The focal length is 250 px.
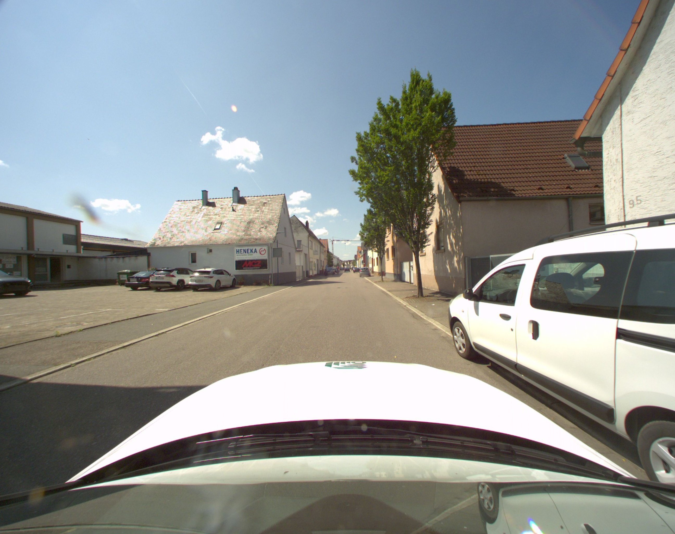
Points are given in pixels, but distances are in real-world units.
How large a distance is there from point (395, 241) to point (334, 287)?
9.34 meters

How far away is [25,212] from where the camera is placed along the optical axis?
20005 mm

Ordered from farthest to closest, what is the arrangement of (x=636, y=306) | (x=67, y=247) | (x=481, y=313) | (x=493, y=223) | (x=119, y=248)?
1. (x=119, y=248)
2. (x=67, y=247)
3. (x=493, y=223)
4. (x=481, y=313)
5. (x=636, y=306)

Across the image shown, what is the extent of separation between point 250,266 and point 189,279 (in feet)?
18.4

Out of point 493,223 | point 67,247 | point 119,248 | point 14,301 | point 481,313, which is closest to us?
point 481,313

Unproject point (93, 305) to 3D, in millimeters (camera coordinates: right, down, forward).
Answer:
(-11410, 1788, 11579)

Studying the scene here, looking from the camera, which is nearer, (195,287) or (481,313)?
(481,313)

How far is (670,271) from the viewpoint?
5.39 feet

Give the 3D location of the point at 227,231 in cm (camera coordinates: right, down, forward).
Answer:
(-1109, -327, 2446)

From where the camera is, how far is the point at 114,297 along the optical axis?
14.4 meters

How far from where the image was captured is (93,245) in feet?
91.8

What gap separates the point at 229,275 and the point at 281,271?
5.51 metres

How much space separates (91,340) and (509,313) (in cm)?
822

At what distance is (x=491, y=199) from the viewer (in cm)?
1070

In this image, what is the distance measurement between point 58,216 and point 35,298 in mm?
16429

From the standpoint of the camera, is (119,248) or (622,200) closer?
(622,200)

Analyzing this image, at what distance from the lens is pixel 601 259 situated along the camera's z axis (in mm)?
2017

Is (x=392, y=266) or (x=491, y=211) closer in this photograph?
(x=491, y=211)

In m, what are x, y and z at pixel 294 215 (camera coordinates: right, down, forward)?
(-7.70, -7.98, 40.88)

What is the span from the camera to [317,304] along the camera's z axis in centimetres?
1038

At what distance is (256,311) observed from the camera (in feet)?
30.5

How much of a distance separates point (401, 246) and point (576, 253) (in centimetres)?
2167

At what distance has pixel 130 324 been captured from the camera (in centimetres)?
744
